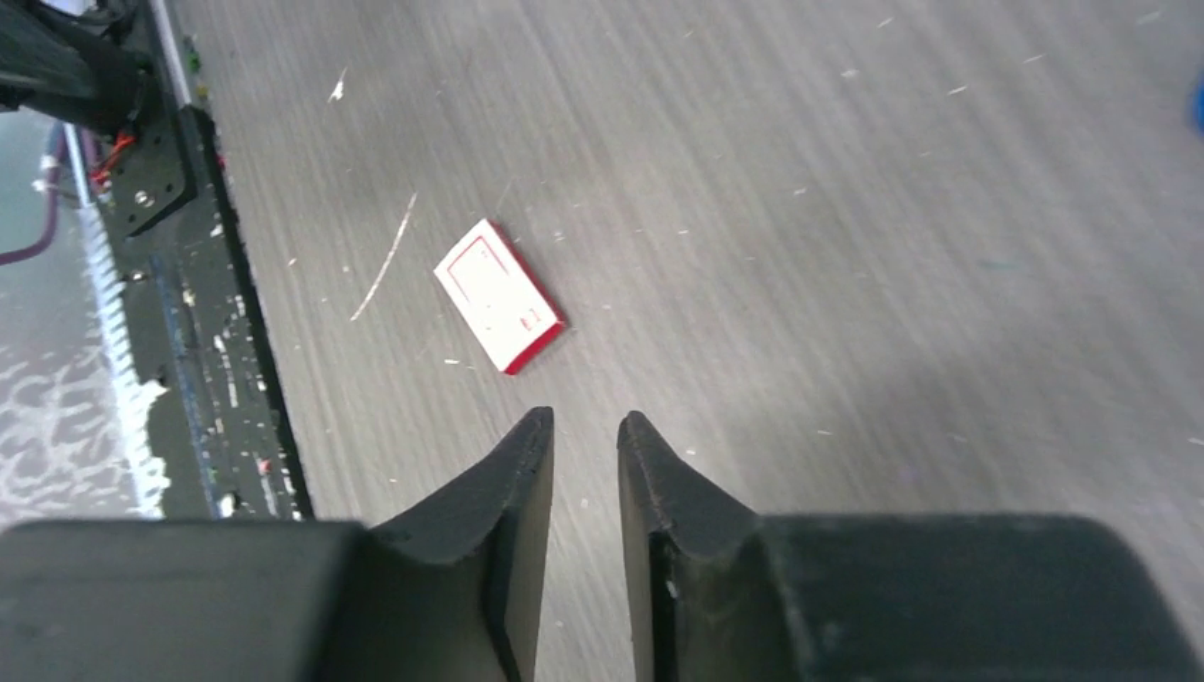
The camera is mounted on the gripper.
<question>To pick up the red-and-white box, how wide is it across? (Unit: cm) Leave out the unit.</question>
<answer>4.0</answer>
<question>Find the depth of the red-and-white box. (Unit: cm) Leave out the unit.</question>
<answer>29.6</answer>
